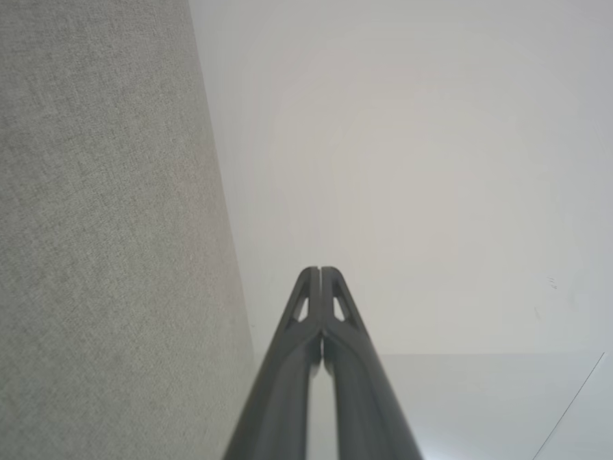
(1) The spot at pixel (24, 177) or the spot at pixel (128, 192), farther from camera? Answer in a sentence.
Solution: The spot at pixel (128, 192) is the more distant one.
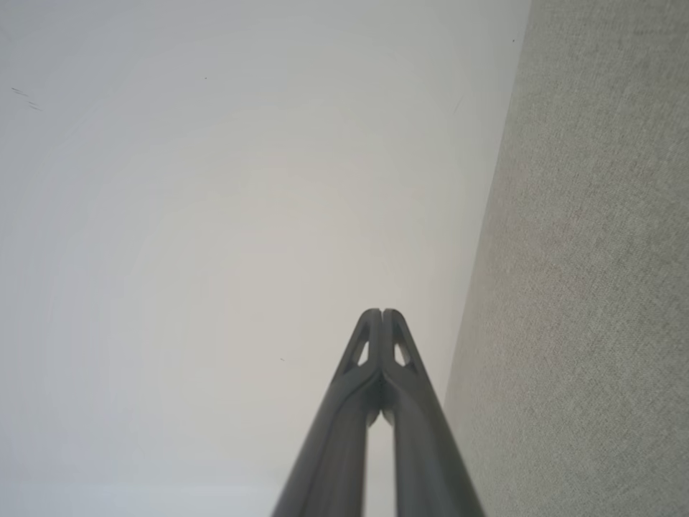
(2) The spot at pixel (320, 79) or the spot at pixel (545, 369), farther from camera? Answer in a sentence.
Solution: The spot at pixel (320, 79) is the more distant one.
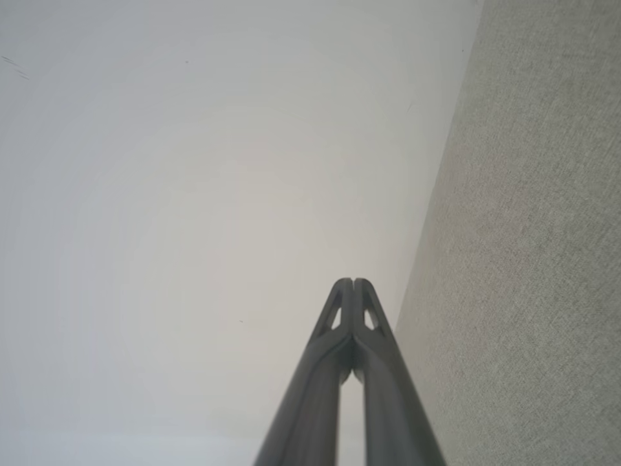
(3) The spot at pixel (86, 380) or the spot at pixel (231, 35), farther from camera? Answer in a sentence.
Solution: The spot at pixel (86, 380) is the more distant one.
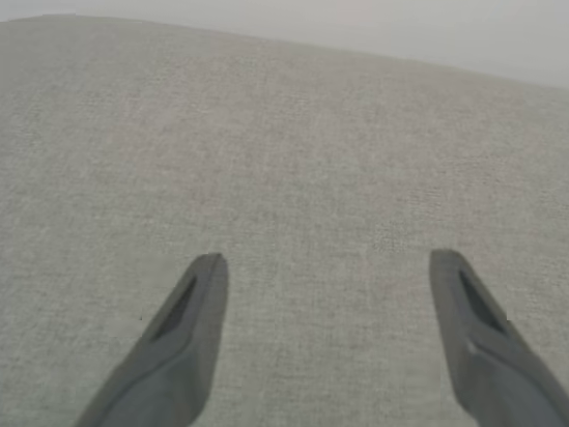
(4) The spot at pixel (347, 68) or the spot at pixel (338, 309), farther from camera? Answer in a sentence.
Solution: The spot at pixel (347, 68) is the more distant one.
